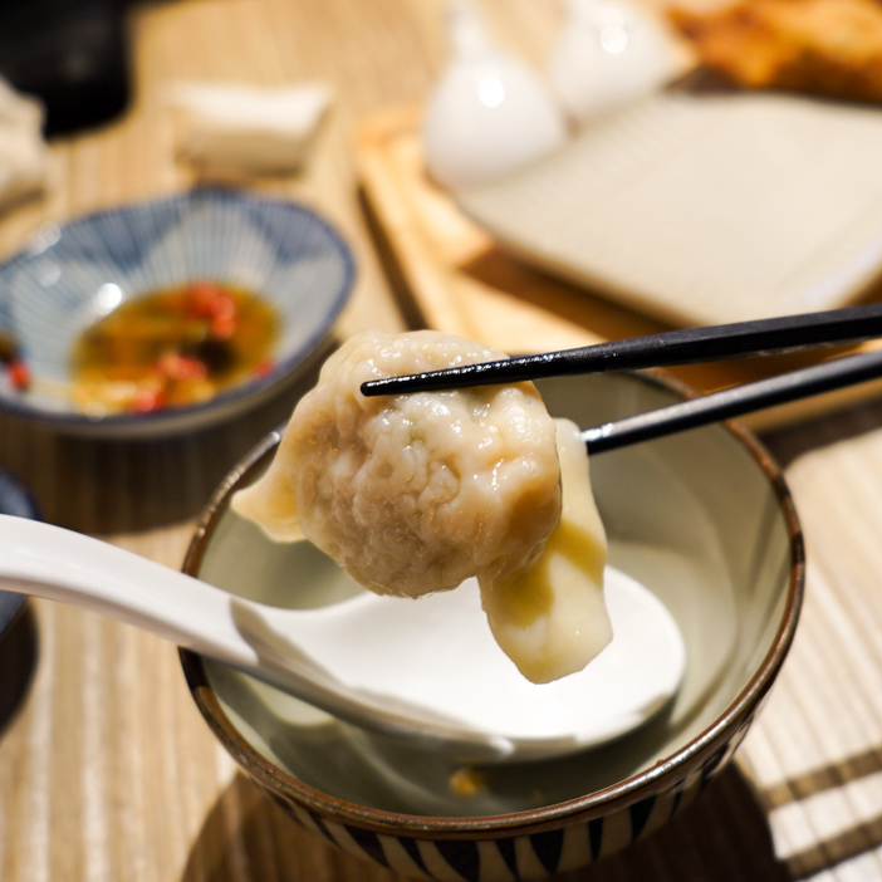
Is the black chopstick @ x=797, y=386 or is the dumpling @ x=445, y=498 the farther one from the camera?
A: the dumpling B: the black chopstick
B
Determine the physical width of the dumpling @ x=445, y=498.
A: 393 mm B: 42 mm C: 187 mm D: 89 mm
B
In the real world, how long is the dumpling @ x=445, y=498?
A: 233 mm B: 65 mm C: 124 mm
B
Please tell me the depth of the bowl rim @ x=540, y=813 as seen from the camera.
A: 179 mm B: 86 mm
A
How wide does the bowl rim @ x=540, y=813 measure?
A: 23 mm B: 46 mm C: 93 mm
C
